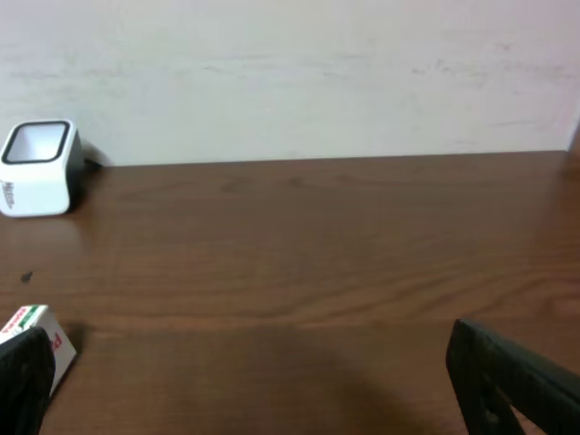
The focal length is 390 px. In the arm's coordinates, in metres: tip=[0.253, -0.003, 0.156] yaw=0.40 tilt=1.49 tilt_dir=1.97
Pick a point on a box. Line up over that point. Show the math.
Box: pixel (33, 314)
Going straight down, the gripper lands: below the picture
Gap right in the picture ≈ -0.147 m
Gap up in the picture ≈ 0.132 m
Picture right, in the arm's axes = (cos(yaw), sin(yaw)) = (cos(0.40), sin(0.40)) = (0.921, 0.389)
Picture up, in the arm's axes = (-sin(yaw), cos(yaw)) = (-0.389, 0.921)
Move = gap right * picture right + gap up * picture up = -0.147 * (0.921, 0.389) + 0.132 * (-0.389, 0.921) = (-0.187, 0.064) m
Goal = tip + move = (0.253, -0.003) + (-0.187, 0.064) = (0.066, 0.061) m
Distance to move = sqrt((-0.187)^2 + 0.064^2) = 0.198 m
Already lined up (within 0.02 m)? 0.198 >= 0.02, so no
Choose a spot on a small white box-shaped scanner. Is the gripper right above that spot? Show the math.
Small white box-shaped scanner: pixel (38, 167)
Going straight down, the gripper lands: below the picture
Gap right in the picture ≈ -0.247 m
Gap up in the picture ≈ 0.363 m
Picture right, in the arm's axes = (cos(yaw), sin(yaw)) = (cos(0.40), sin(0.40)) = (0.921, 0.389)
Picture up, in the arm's axes = (-sin(yaw), cos(yaw)) = (-0.389, 0.921)
Move = gap right * picture right + gap up * picture up = -0.247 * (0.921, 0.389) + 0.363 * (-0.389, 0.921) = (-0.369, 0.238) m
Goal = tip + move = (0.253, -0.003) + (-0.369, 0.238) = (-0.116, 0.235) m
Distance to move = sqrt((-0.369)^2 + 0.238^2) = 0.439 m
Lined up (within 0.02 m)? 0.439 >= 0.02, so no
